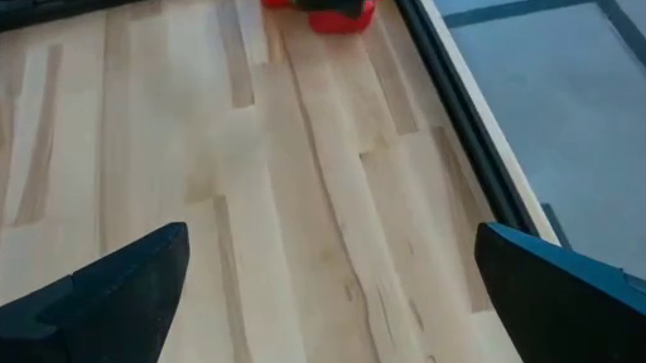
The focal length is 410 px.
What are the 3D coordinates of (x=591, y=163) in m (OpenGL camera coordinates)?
(0.881, 0.061, -1.379)

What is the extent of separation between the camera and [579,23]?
5.493 ft

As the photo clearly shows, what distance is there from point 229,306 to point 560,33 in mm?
1799

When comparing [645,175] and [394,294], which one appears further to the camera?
[645,175]

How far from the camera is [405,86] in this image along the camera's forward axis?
1.433 feet

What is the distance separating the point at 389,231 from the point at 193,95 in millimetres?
257

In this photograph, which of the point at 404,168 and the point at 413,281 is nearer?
the point at 413,281

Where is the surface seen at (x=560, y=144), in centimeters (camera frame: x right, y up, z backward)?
(80.3, 12.6, -141.4)

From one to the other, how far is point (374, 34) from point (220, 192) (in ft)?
0.833

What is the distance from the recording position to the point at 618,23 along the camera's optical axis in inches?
65.53

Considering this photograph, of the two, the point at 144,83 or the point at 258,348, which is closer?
the point at 258,348

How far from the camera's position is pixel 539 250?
0.088 m

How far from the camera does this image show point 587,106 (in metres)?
1.484

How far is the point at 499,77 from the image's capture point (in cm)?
155.1

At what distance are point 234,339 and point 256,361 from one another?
2.5 cm

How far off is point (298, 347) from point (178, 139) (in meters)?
0.238

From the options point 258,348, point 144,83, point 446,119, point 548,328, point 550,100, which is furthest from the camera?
point 550,100

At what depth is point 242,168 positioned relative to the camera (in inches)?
15.73

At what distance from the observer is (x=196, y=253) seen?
0.362m

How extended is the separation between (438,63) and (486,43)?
1379 millimetres

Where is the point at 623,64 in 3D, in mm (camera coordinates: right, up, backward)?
(1123, 437, -1565)

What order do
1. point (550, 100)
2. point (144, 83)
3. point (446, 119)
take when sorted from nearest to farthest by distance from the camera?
point (446, 119) → point (144, 83) → point (550, 100)

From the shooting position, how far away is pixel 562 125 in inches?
57.02
